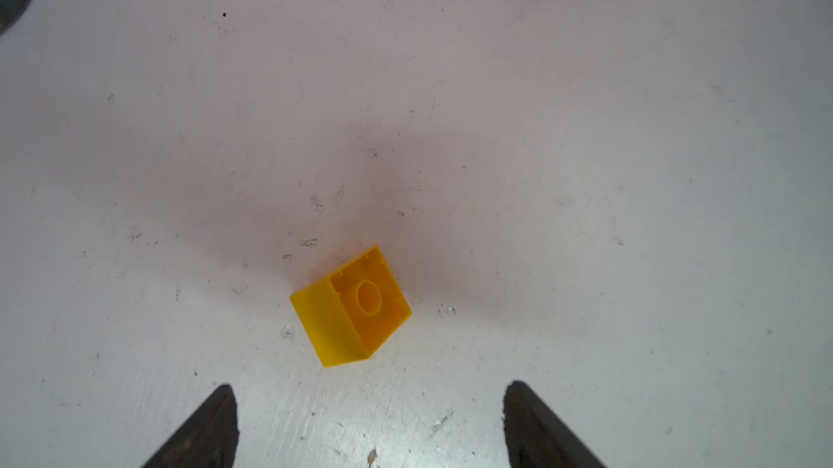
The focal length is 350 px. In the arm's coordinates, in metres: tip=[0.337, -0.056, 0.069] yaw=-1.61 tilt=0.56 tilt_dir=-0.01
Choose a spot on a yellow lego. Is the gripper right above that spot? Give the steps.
Yellow lego: at (353, 307)
Where the gripper would land: (363, 368)
Offset right in the picture ≈ -0.004 m
Offset up in the picture ≈ 0.020 m
Picture right, in the arm's axes = (cos(yaw), sin(yaw)) = (cos(-1.61), sin(-1.61)) = (-0.039, -0.999)
Picture up, in the arm's axes = (-sin(yaw), cos(yaw)) = (0.999, -0.039)
Move = offset right * picture right + offset up * picture up = -0.004 * (-0.039, -0.999) + 0.020 * (0.999, -0.039) = (0.020, 0.003) m
Target = tip + move = (0.337, -0.056) + (0.020, 0.003) = (0.357, -0.053) m
Length of the move = sqrt(0.020^2 + 0.003^2) = 0.02022 m
Lined up (within 0.02 m)? 0.02022 >= 0.02, so no
